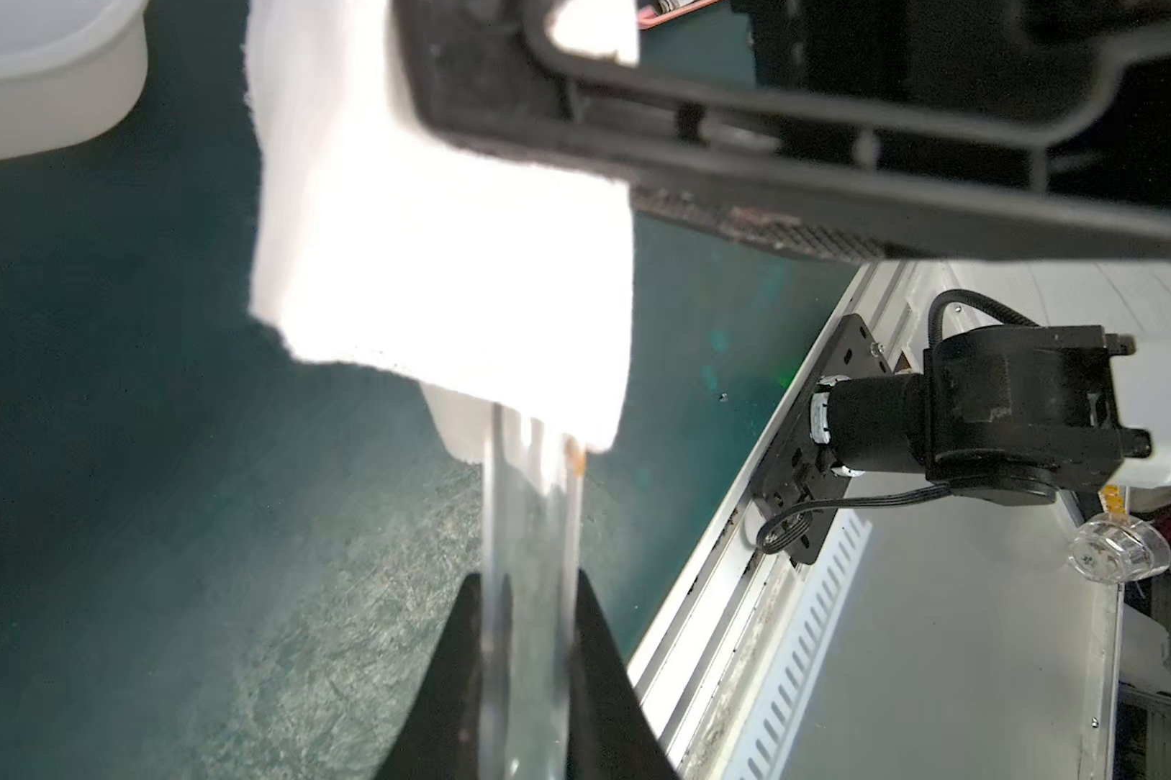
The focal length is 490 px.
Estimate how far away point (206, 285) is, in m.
0.197
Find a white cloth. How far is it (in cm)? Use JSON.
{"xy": [442, 265], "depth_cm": 6.1}
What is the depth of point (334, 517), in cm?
20.4
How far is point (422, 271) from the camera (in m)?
0.061
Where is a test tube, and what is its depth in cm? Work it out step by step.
Location: (514, 619)
Edge pixels: (482, 592), (575, 597)
Size in the image = √((575 − 482)² + (597 − 592)²) = 93 px
Actual size ≈ 1.6 cm
Depth = focal length × actual size / size in the image = 490 × 1.6 / 93 = 8.4 cm
